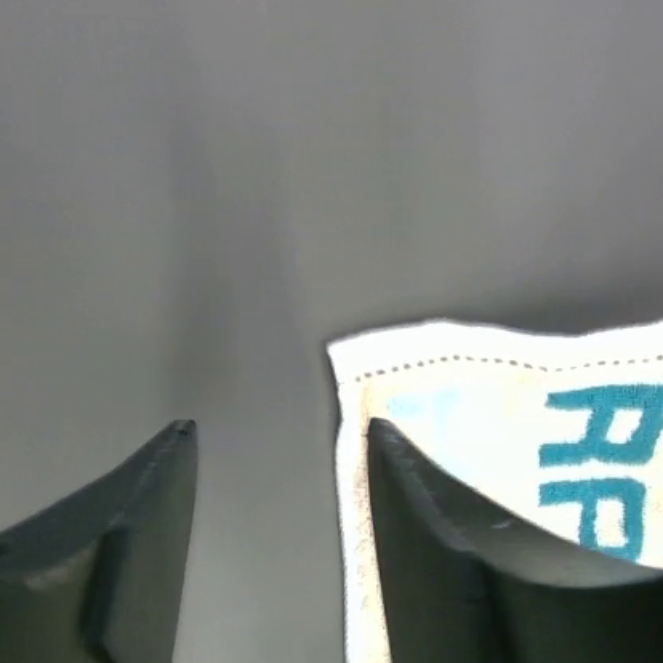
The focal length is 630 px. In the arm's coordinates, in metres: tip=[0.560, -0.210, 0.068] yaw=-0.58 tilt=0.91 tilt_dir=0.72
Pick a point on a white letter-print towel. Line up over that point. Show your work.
White letter-print towel: at (631, 437)
Spot straight below the gripper: (237, 418)
Offset right in the picture ≈ 0.143 m
Offset up in the picture ≈ -0.012 m
Picture right, in the arm's axes = (cos(yaw), sin(yaw)) = (cos(-0.58), sin(-0.58)) = (0.836, -0.548)
Picture up, in the arm's axes = (-sin(yaw), cos(yaw)) = (0.548, 0.836)
Move = offset right * picture right + offset up * picture up = 0.143 * (0.836, -0.548) + (-0.012) * (0.548, 0.836) = (0.113, -0.088) m
Goal = tip + move = (0.560, -0.210) + (0.113, -0.088) = (0.673, -0.298) m
Length of the move = sqrt(0.113^2 + (-0.088)^2) = 0.143 m
Lined up before the move (within 0.02 m)? 0.143 >= 0.02, so no
